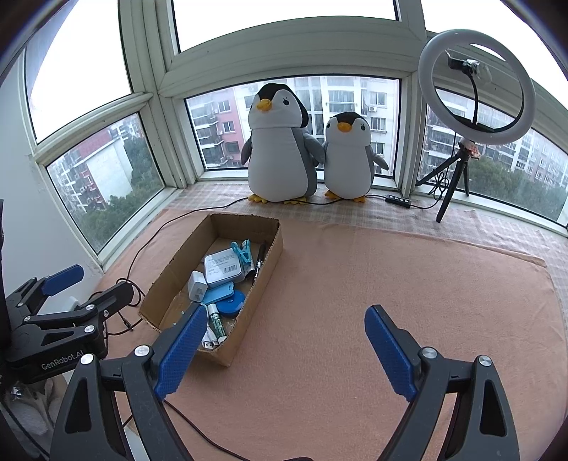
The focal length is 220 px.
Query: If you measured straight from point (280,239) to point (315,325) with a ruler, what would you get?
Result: 16.2 centimetres
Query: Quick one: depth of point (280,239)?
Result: 39.3 centimetres
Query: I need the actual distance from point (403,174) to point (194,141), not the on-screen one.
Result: 66.5 centimetres
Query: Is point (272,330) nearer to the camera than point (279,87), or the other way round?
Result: Point (272,330)
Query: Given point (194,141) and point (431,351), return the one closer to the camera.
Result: Point (431,351)
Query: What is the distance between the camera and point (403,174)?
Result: 49.8 centimetres
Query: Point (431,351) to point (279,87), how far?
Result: 51.7 centimetres
